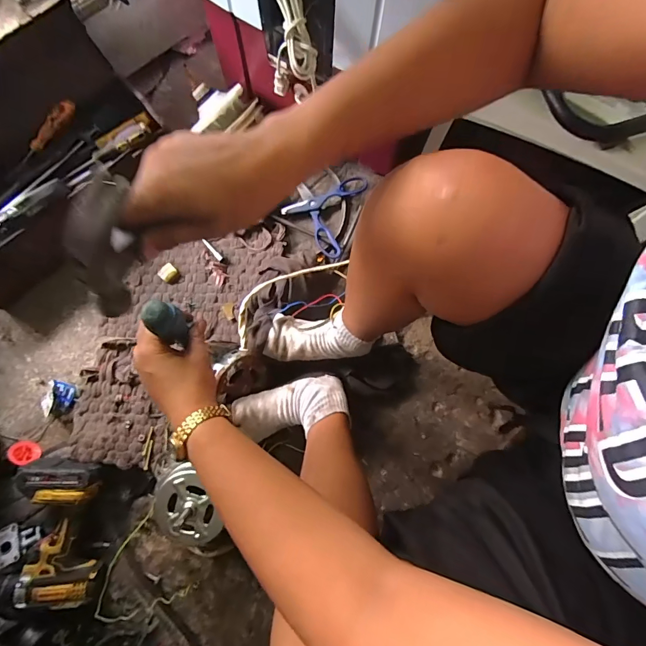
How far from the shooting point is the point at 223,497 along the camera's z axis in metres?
0.296

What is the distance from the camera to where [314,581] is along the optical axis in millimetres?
239

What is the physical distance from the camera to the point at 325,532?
269 millimetres

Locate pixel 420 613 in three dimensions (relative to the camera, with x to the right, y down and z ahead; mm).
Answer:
(52, 155, 206)

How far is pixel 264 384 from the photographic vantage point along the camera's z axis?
2.118 feet

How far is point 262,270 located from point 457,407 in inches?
17.57

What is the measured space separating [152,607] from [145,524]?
0.126m

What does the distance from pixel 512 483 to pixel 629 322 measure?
25.7cm

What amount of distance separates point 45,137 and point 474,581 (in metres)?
0.885

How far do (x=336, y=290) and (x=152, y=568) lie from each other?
0.588 meters

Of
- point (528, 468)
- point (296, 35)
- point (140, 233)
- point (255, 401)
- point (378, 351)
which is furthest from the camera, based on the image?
point (378, 351)

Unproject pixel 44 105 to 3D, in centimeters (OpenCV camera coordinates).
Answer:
(-46.6, -36.4, 62.6)

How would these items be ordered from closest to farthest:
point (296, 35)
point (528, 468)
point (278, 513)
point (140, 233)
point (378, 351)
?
point (140, 233)
point (278, 513)
point (528, 468)
point (296, 35)
point (378, 351)

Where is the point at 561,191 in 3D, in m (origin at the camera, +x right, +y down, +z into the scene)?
(0.191, -0.106, 0.306)

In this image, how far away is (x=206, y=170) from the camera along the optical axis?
0.790ft

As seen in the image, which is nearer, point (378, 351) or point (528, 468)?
point (528, 468)

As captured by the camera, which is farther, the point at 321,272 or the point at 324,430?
the point at 321,272

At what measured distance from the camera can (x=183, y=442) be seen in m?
0.344

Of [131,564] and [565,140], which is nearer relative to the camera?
[565,140]

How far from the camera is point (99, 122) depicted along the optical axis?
0.663 meters

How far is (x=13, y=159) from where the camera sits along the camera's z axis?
2.154ft

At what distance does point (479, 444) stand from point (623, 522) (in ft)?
1.611

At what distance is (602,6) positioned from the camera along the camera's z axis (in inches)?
8.57
